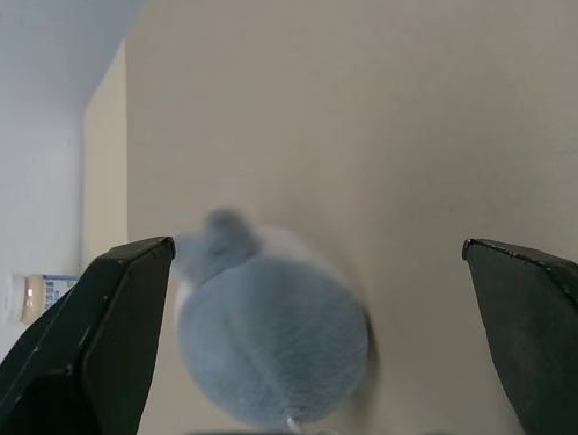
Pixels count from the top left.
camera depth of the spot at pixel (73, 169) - 0.64 m
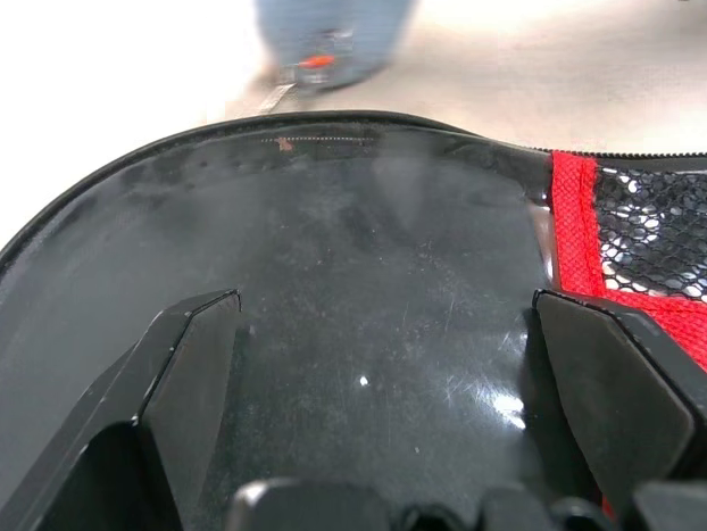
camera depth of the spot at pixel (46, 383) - 0.10 m
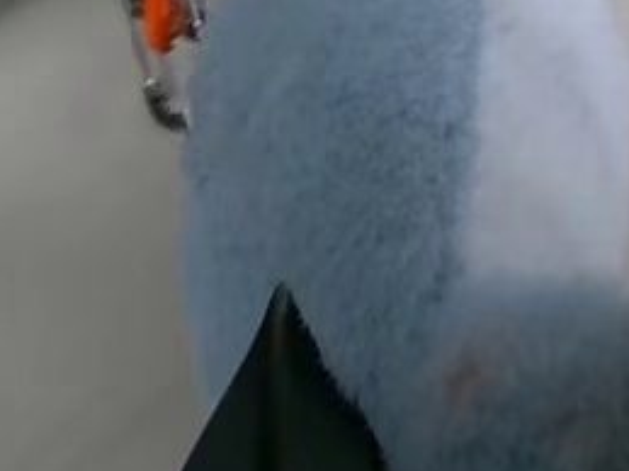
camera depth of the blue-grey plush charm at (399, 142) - 0.08 m
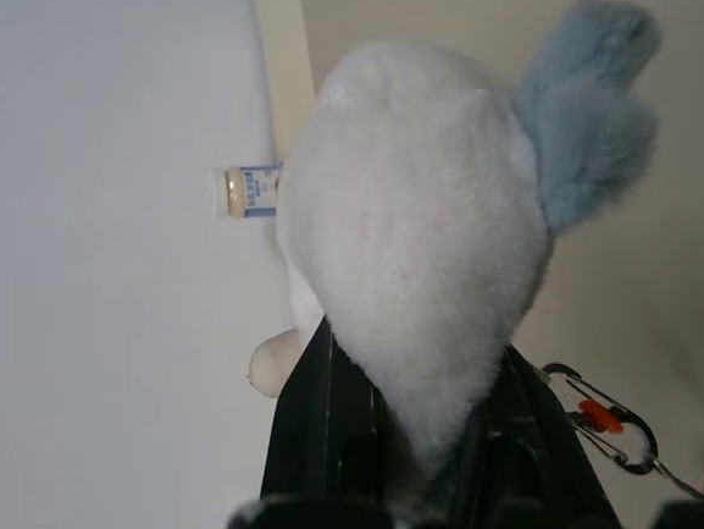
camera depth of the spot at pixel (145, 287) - 0.56 m
